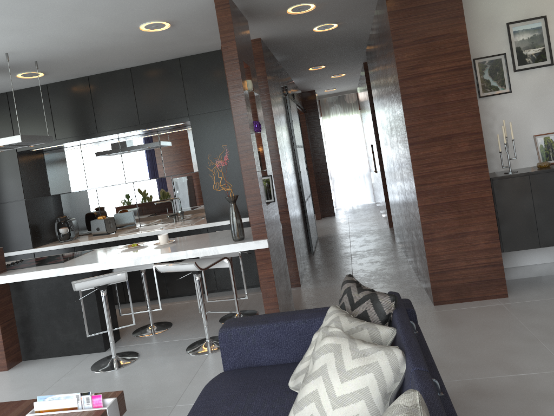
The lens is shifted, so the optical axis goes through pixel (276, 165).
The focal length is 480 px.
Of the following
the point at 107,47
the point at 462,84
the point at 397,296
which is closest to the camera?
the point at 397,296

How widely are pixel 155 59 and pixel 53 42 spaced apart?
48.3 inches

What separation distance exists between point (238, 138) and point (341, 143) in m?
7.45

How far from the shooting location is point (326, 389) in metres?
1.66

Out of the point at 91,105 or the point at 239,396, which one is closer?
the point at 239,396

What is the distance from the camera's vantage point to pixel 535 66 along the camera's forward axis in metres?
3.94

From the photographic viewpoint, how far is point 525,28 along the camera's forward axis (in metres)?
3.96

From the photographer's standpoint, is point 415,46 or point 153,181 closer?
point 415,46

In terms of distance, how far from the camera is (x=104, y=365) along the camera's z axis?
3546mm

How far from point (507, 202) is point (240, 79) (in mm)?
2223

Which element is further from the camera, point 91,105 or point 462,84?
point 91,105

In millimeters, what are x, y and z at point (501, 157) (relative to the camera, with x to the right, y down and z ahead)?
(1796, -59, 3817)

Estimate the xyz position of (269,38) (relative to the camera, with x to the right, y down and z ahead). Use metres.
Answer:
(-0.08, -1.30, 4.89)

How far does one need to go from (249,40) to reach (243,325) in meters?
2.48

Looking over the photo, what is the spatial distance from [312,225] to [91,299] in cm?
359

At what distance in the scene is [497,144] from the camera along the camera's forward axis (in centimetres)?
402

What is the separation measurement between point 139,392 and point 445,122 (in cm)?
286

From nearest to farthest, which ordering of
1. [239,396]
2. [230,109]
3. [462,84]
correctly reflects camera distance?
[239,396], [462,84], [230,109]

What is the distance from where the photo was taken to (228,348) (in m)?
2.46

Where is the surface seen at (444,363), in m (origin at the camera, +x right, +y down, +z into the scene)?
(0.97, 1.15, 2.76)

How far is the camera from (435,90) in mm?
3653

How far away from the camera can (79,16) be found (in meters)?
3.42

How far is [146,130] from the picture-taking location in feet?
17.6
